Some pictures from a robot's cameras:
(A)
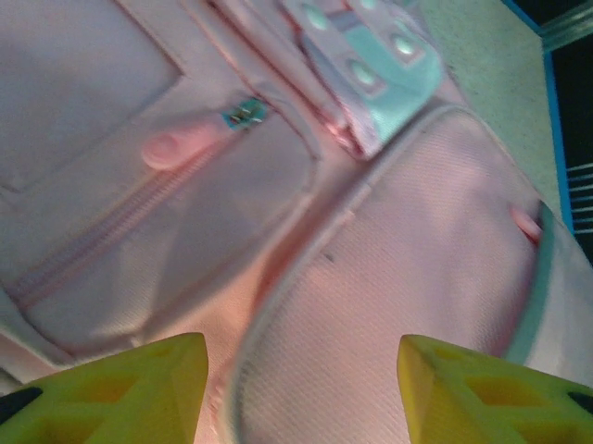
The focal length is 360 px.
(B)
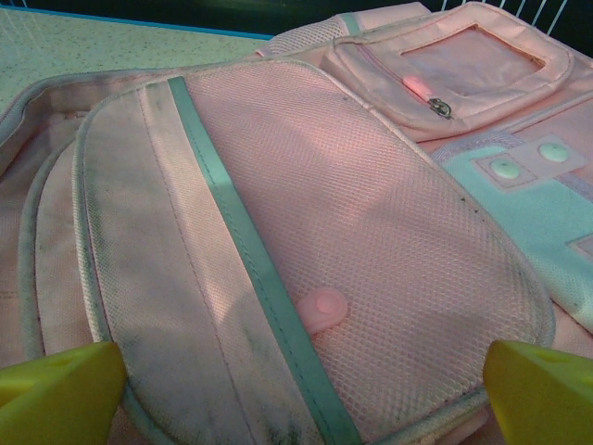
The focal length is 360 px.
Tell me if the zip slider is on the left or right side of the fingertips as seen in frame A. left
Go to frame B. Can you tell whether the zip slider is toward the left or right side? right
